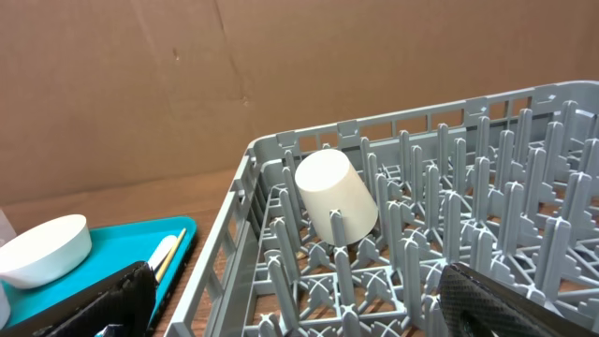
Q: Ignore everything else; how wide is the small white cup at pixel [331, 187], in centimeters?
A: 6.2 cm
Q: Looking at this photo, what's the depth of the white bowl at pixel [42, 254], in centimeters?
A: 39.2 cm
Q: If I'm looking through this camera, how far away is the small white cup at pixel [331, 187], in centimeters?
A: 28.6 cm
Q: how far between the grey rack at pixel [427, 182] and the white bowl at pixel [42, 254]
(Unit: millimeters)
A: 485 mm
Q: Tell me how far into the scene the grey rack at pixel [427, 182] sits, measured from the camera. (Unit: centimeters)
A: 32.4 cm
